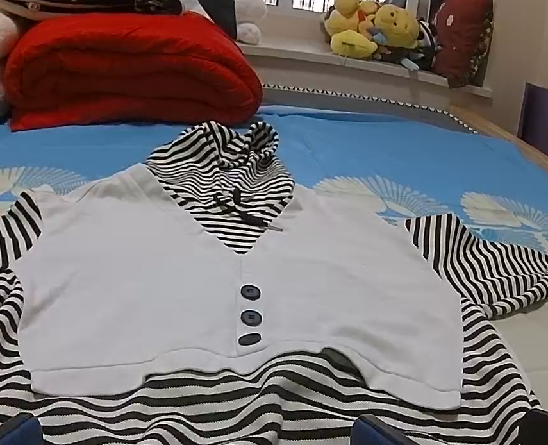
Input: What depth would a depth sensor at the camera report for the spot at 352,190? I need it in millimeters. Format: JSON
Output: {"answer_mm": 776}
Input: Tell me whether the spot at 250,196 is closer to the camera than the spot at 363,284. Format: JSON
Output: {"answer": false}
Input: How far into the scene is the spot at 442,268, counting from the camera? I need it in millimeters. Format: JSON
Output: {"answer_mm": 562}
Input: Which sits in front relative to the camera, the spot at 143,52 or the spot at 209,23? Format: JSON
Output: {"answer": "spot at 143,52"}
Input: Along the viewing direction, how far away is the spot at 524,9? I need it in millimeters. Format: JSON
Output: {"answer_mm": 1504}
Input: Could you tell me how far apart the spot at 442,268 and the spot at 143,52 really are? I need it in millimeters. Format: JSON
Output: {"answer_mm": 729}
